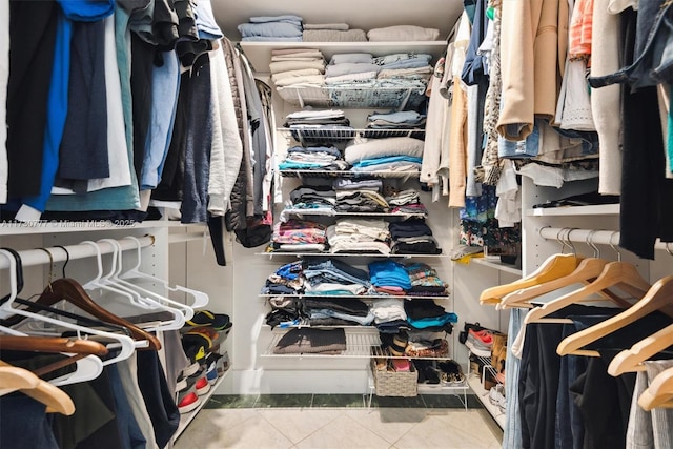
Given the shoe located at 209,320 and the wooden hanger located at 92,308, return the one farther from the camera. The shoe.
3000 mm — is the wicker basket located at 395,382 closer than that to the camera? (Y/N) Y.
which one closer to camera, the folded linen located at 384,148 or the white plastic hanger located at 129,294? The white plastic hanger.
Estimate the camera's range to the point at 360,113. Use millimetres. Around 1903 mm.
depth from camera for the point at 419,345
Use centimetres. Around 166.8 cm.
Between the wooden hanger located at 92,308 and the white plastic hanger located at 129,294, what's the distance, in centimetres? Around 9.4 cm.
